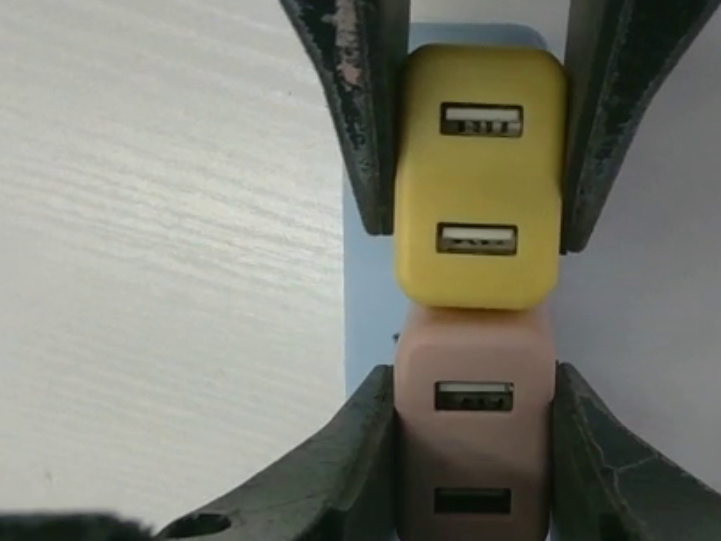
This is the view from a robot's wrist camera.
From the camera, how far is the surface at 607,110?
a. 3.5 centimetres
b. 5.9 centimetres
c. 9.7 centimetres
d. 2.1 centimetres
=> c.
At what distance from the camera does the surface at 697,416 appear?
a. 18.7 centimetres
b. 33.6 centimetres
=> a.
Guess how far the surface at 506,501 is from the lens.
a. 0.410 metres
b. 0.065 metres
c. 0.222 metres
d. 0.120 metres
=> d.
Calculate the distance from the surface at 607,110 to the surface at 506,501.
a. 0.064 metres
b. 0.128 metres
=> a.
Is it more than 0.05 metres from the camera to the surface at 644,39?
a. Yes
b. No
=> a.
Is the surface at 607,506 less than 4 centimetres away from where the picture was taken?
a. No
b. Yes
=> a.
